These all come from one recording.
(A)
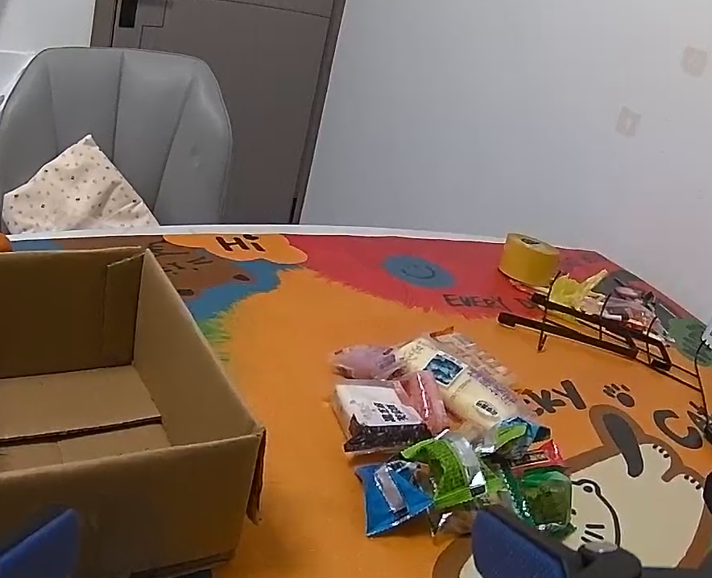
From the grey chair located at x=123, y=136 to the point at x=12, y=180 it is 252mm.
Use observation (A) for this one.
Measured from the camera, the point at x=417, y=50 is 1725mm away.
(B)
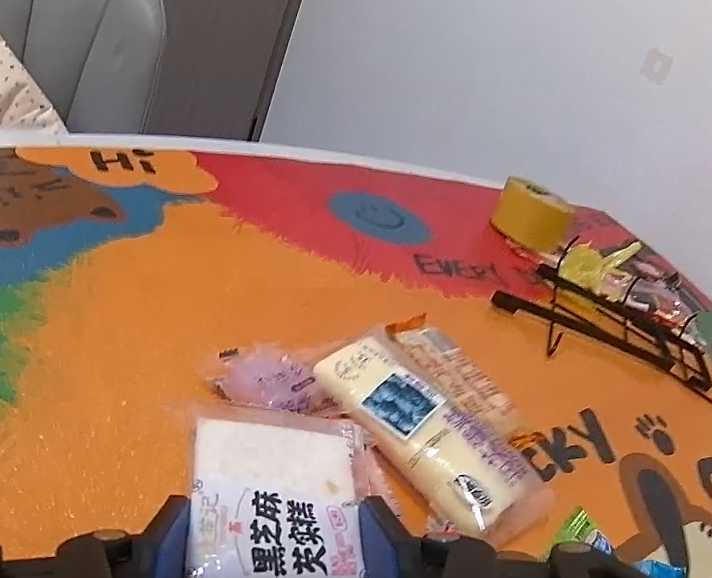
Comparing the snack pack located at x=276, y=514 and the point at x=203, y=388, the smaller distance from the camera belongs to the snack pack located at x=276, y=514.
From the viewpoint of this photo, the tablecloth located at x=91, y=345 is 277mm away.
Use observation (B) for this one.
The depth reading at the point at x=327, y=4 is 1752mm.
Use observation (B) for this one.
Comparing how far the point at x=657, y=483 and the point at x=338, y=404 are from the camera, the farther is the point at x=657, y=483.
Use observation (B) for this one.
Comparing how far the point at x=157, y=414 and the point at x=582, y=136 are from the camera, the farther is the point at x=582, y=136.
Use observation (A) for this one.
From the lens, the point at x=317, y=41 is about 2136mm away.
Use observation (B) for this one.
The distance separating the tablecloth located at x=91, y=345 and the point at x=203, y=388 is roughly 61mm.
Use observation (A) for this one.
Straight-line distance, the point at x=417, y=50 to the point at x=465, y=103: 299mm.
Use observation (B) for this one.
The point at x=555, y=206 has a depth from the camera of 592mm.
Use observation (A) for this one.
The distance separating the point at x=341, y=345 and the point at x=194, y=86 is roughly 823mm.
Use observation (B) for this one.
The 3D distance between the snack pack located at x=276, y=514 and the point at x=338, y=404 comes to 142mm.
